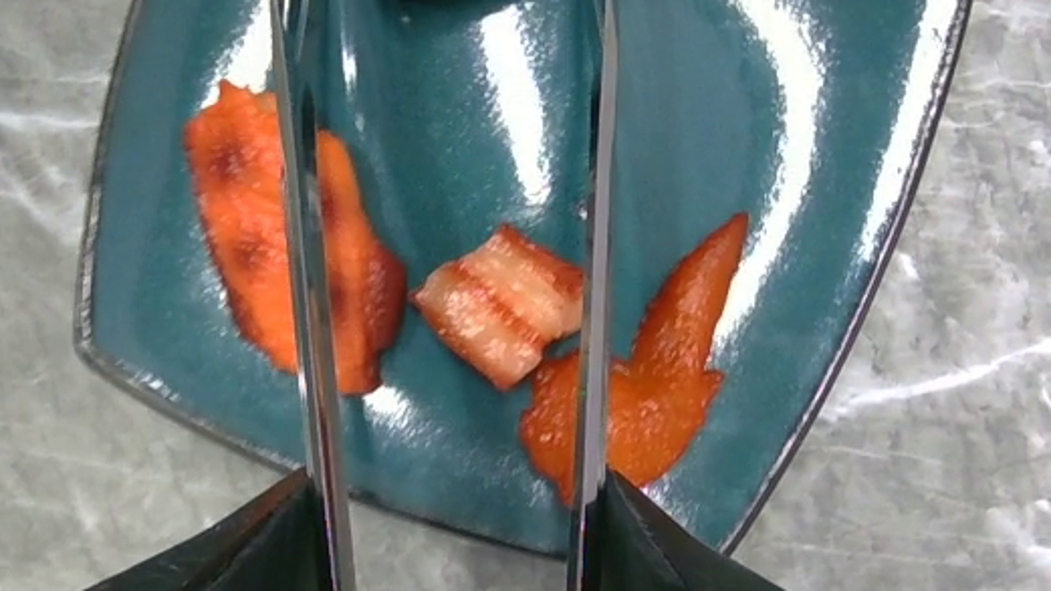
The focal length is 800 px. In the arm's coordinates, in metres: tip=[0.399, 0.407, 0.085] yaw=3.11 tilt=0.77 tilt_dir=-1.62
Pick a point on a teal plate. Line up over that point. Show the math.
Teal plate: at (795, 33)
Where the gripper would land: (464, 439)
Offset right in the picture ≈ 0.079 m
Offset up in the picture ≈ 0.098 m
Picture right, in the arm's axes = (cos(yaw), sin(yaw)) = (cos(3.11), sin(3.11)) = (-1.000, 0.032)
Picture up, in the arm's axes = (-sin(yaw), cos(yaw)) = (-0.032, -1.000)
Move = offset right × picture right + offset up × picture up = 0.079 × (-1.000, 0.032) + 0.098 × (-0.032, -1.000) = (-0.082, -0.095) m
New position = tip + move = (0.399, 0.407) + (-0.082, -0.095) = (0.317, 0.312) m
Length of the move = √((-0.082)² + (-0.095)²) = 0.125 m
Lined up to begin with (within 0.02 m)? 0.125 ≥ 0.02, so no
